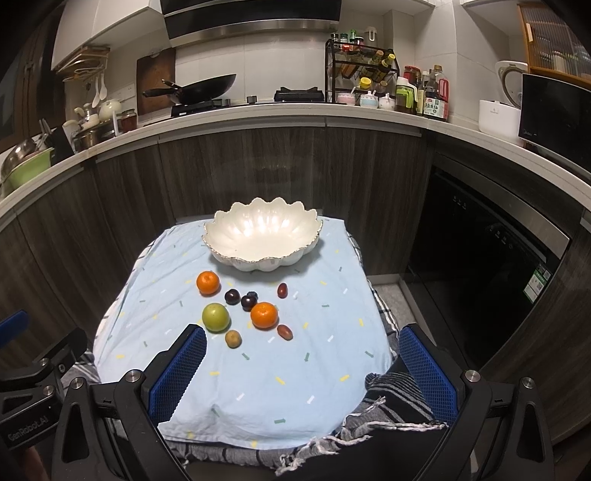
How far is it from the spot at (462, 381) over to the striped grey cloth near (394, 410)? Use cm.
19.4 cm
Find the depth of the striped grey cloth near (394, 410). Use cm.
18.6 cm
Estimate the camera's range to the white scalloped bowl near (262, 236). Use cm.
61.7 cm
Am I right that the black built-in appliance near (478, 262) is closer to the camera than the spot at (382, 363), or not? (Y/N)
N
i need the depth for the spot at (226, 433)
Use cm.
23.1 cm
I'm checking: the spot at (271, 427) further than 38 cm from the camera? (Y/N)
N
